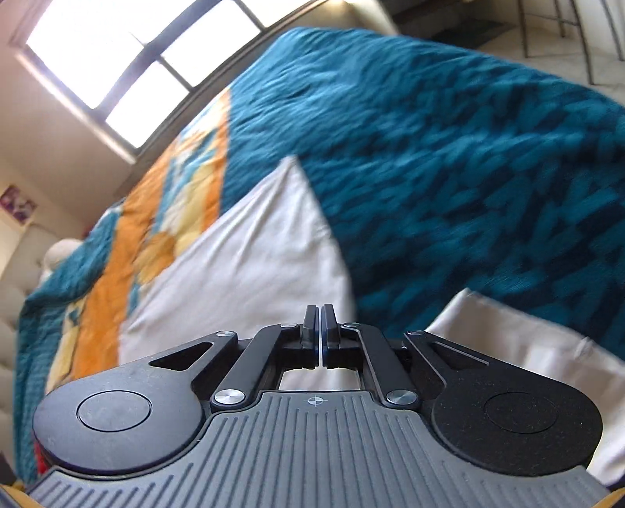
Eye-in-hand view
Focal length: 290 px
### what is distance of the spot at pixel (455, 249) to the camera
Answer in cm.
The spot at pixel (455, 249) sits about 17.1 cm away.

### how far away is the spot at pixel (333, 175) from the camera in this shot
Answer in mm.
Approximately 299 mm.

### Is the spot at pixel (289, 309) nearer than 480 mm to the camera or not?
yes

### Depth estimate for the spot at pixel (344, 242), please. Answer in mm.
Around 233 mm.

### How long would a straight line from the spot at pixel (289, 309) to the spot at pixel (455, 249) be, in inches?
Roughly 5.3 in in a straight line.

